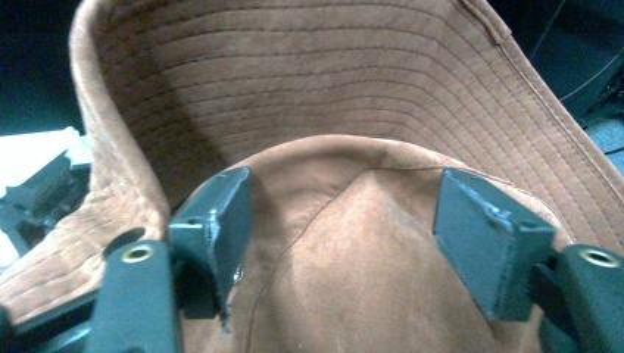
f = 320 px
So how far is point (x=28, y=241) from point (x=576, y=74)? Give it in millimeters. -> 1574 mm
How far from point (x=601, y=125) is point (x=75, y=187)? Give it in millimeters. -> 1852 mm
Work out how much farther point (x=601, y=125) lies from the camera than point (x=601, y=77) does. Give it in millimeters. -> 251 mm
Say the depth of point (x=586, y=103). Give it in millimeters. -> 1256 mm
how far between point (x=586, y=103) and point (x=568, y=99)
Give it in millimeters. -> 98 mm
